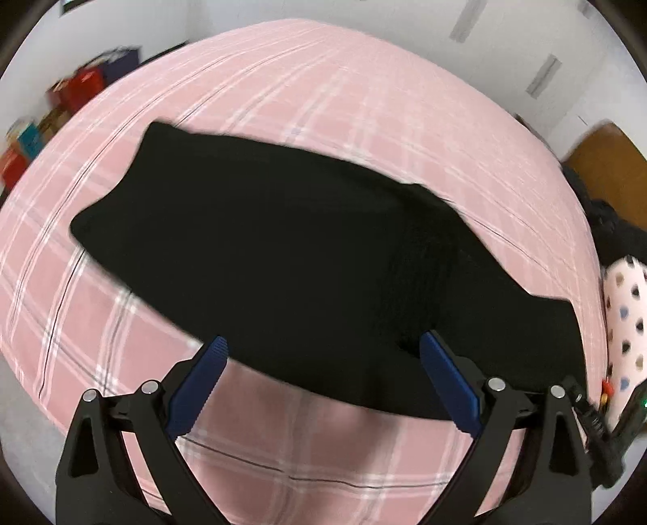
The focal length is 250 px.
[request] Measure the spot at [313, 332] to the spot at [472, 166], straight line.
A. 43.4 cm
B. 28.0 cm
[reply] A
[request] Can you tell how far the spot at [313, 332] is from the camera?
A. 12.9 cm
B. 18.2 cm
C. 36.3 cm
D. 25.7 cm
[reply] B
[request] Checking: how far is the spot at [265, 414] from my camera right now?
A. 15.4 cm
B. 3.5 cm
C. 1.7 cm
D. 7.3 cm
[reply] A
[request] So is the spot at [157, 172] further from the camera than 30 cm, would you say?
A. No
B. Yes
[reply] A
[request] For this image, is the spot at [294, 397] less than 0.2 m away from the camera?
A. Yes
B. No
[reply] A
